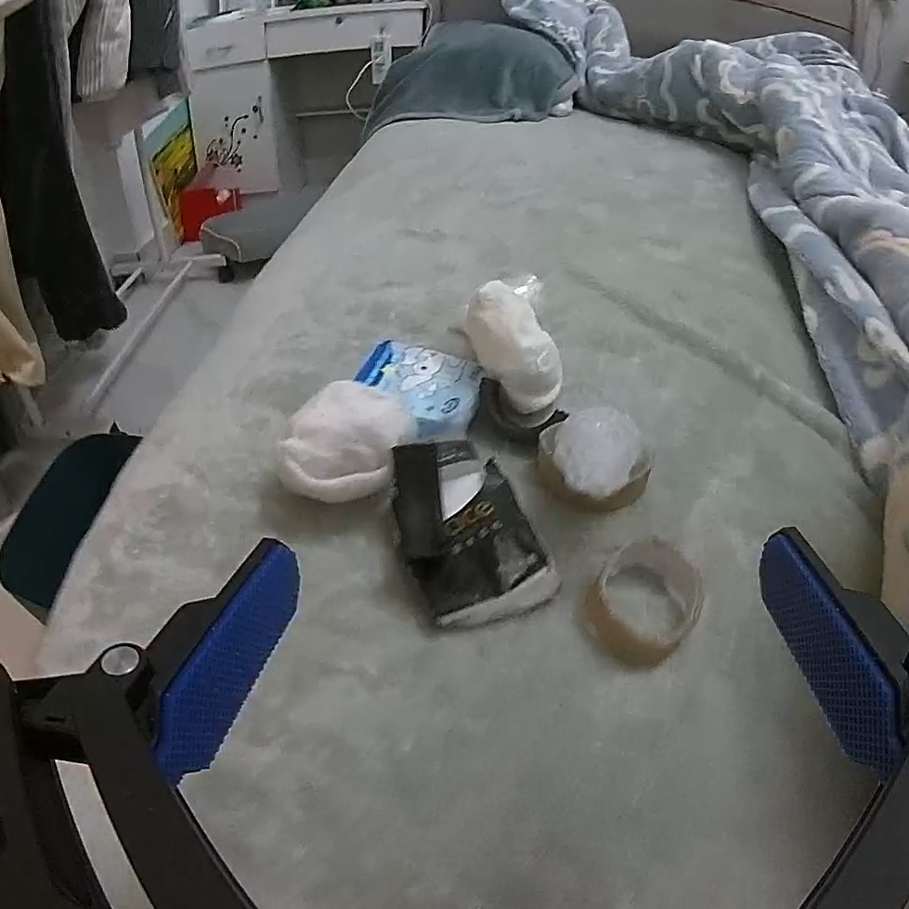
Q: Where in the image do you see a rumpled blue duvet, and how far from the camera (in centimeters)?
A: (837, 164), 57 cm
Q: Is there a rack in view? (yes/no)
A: Yes.
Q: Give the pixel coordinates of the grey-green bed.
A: (493, 786)
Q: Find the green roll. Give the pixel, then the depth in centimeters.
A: I can't find the green roll in this picture.
